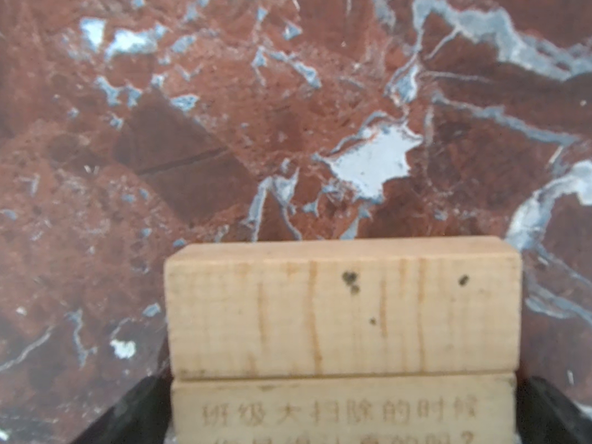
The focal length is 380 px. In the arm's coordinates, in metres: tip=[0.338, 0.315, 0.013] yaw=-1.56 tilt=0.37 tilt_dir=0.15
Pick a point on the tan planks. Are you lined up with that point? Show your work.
Tan planks: at (341, 312)
Where the gripper would land: (334, 395)
Gap right in the picture: about 0.002 m
Gap up in the picture: about 0.025 m
Picture right, in the arm's axes = (cos(yaw), sin(yaw)) = (cos(-1.56), sin(-1.56)) = (0.011, -1.000)
Picture up, in the arm's axes = (-sin(yaw), cos(yaw)) = (1.000, 0.011)
Move = gap right * picture right + gap up * picture up = 0.002 * (0.011, -1.000) + 0.025 * (1.000, 0.011) = (0.025, -0.002) m
Target = tip + move = (0.338, 0.315) + (0.025, -0.002) = (0.363, 0.313) m
Distance to move = sqrt(0.025^2 + (-0.002)^2) = 0.025 m
Lined up (within 0.02 m)? 0.025 >= 0.02, so no
